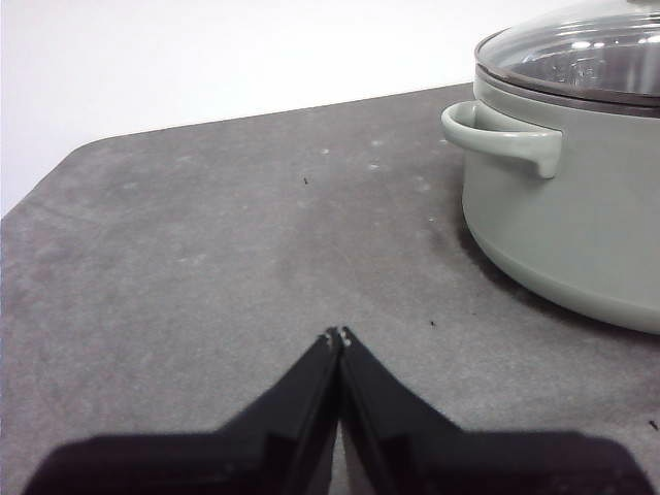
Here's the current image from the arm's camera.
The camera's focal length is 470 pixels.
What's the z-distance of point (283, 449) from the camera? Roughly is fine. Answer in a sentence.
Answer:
Its depth is about 6 cm.
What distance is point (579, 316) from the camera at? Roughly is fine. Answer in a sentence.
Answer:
Its depth is about 29 cm.
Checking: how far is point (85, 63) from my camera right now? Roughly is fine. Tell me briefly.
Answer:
Estimated at 68 cm.
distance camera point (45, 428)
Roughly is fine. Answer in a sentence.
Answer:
It's roughly 27 cm from the lens.
